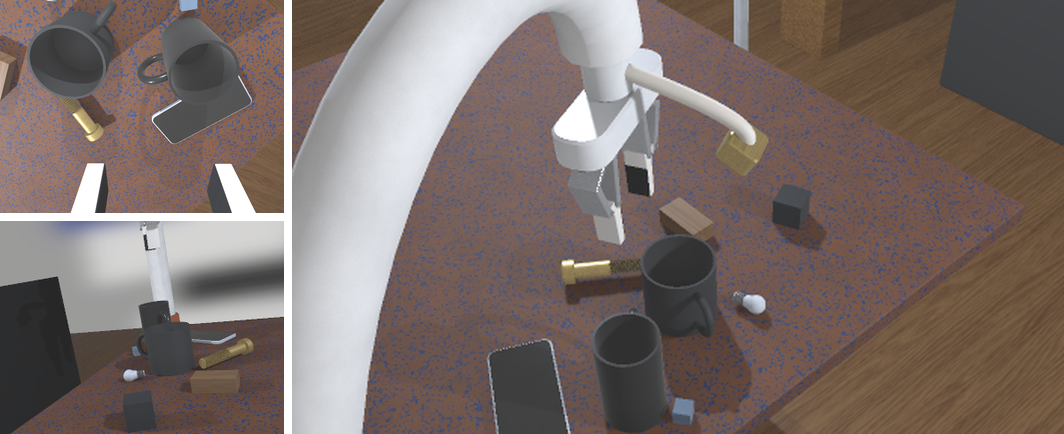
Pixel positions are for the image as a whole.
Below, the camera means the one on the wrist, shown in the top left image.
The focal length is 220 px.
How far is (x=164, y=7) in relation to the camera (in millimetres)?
299

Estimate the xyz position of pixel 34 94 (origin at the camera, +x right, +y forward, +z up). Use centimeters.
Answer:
(-17.8, 37.0, 1.9)

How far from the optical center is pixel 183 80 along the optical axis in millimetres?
287

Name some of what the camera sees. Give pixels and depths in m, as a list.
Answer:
- mug [195, 66]: 0.323 m
- bolt [83, 119]: 0.367 m
- phone [199, 117]: 0.383 m
- cube [188, 5]: 0.279 m

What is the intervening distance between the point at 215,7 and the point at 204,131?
0.210 m

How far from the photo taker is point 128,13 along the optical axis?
0.994ft

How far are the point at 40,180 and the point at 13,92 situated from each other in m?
0.214

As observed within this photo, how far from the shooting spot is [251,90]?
1.194 ft

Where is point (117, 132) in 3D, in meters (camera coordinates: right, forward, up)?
(-0.046, 0.411, -0.048)

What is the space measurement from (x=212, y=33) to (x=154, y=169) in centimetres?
31.0

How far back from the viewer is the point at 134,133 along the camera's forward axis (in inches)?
16.20

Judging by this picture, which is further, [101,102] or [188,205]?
[188,205]

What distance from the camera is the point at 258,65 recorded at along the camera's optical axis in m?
0.341

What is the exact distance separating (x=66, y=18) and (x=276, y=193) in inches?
87.27

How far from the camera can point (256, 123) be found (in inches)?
15.71

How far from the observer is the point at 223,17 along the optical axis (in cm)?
30.5

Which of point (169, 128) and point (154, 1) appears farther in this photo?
point (169, 128)
